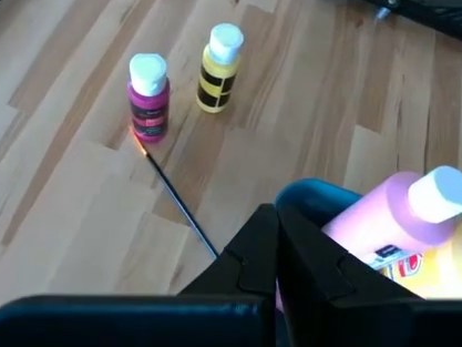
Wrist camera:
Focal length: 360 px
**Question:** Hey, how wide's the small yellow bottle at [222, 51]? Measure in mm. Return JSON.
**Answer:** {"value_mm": 31}

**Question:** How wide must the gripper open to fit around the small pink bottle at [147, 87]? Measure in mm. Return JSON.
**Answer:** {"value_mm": 30}

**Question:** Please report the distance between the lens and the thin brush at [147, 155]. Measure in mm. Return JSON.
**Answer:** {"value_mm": 343}

